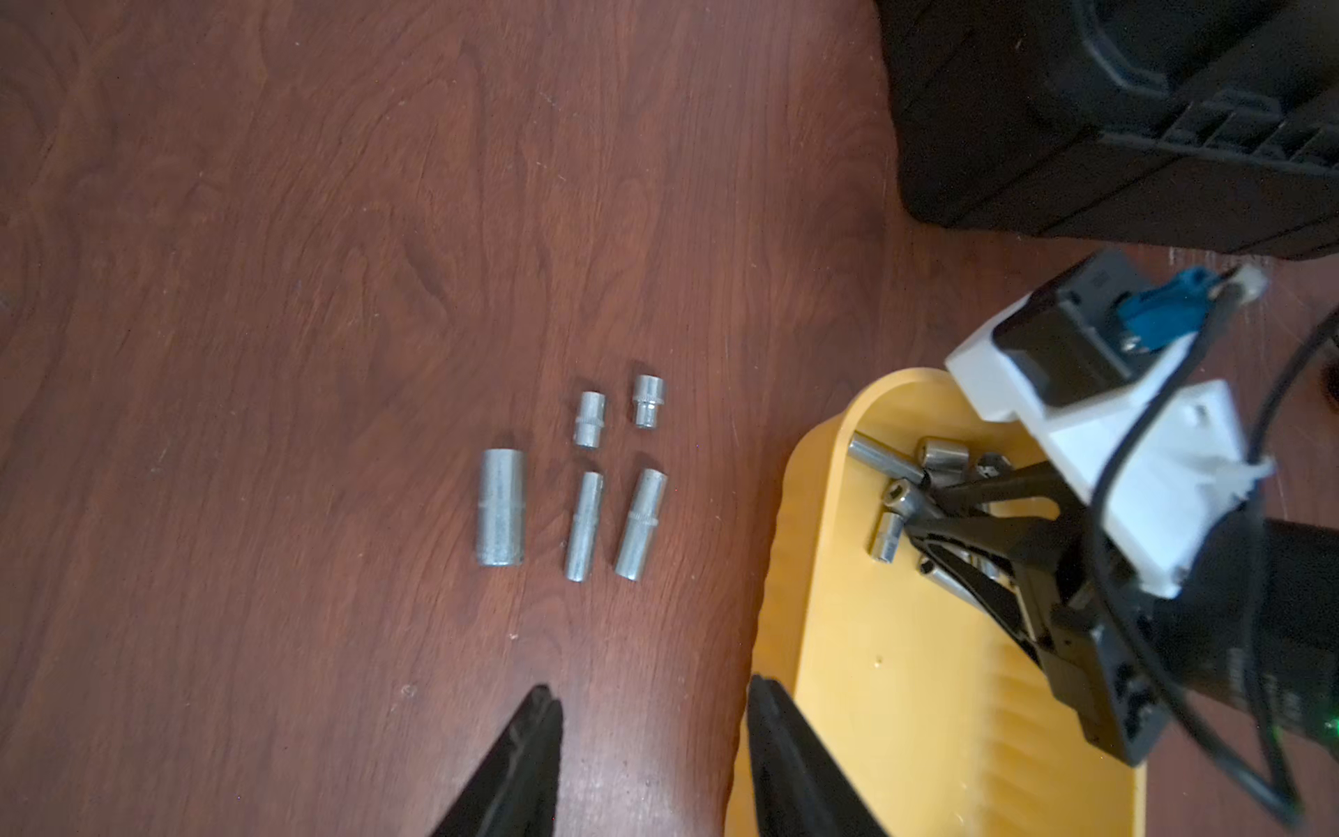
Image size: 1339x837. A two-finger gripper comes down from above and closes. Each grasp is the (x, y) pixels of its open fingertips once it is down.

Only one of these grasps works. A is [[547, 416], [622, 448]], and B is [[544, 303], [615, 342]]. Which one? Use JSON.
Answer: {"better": "A", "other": "misses"}

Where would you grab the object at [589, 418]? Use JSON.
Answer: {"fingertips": [[559, 426], [618, 432]]}

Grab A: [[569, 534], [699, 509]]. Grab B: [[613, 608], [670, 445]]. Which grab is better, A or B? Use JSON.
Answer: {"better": "B", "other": "blocked"}

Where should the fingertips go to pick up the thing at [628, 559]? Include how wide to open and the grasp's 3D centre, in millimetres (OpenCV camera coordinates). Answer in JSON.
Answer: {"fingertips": [[618, 593], [655, 453]], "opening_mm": 64, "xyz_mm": [-12, 43, 226]}

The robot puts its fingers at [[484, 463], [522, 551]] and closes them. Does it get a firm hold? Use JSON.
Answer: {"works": false, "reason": "too_narrow"}

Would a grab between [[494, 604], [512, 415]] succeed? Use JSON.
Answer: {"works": true}

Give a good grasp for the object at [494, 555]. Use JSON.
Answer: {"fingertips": [[454, 507], [549, 507]]}

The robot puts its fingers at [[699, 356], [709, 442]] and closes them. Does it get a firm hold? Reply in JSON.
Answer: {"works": false, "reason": "misses"}

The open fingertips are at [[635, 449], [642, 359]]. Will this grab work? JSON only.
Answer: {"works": true}

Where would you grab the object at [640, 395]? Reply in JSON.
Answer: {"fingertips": [[637, 442], [651, 367]]}

